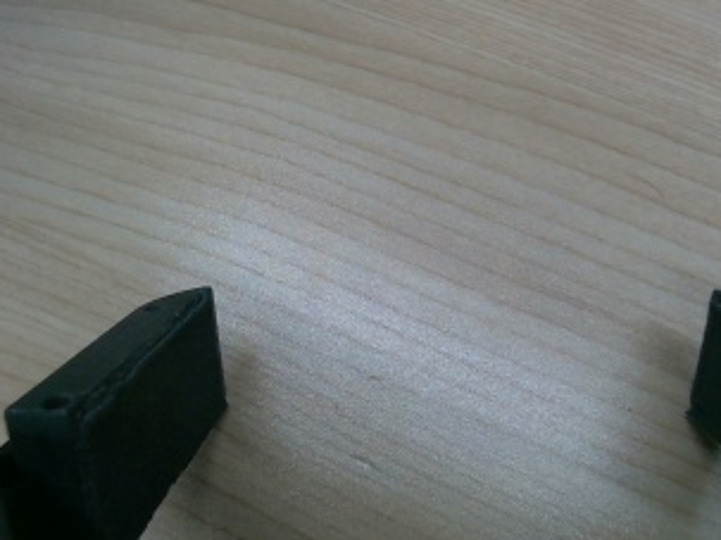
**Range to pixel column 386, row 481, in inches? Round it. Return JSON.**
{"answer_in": 4}

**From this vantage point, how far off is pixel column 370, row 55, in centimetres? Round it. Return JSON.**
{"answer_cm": 13}

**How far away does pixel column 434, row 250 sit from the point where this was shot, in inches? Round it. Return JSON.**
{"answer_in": 4}

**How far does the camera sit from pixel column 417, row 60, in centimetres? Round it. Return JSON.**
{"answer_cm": 13}

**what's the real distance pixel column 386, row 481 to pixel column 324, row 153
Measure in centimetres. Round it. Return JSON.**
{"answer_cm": 7}

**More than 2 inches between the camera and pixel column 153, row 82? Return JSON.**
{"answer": true}

